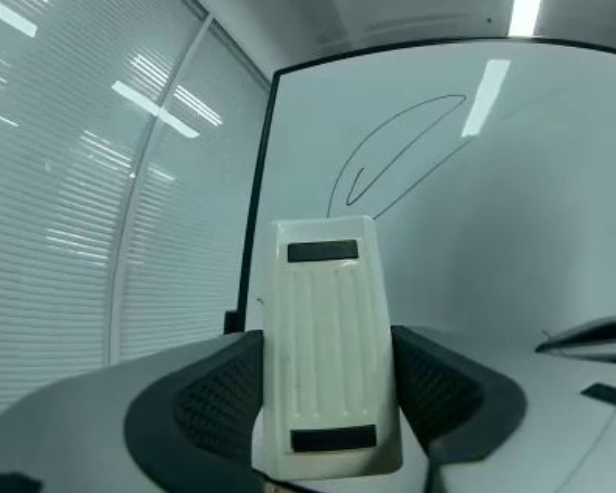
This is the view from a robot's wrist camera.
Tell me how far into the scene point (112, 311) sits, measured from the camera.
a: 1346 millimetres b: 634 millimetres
b: 634 millimetres
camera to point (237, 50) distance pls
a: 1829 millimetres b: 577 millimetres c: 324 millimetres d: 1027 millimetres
d: 1027 millimetres
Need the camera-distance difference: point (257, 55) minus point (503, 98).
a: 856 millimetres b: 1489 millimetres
a: 856 millimetres
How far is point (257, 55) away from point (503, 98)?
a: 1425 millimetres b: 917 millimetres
a: 1425 millimetres
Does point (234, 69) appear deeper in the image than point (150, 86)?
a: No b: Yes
b: Yes
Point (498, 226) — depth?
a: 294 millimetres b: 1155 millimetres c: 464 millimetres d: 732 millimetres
a: 294 millimetres
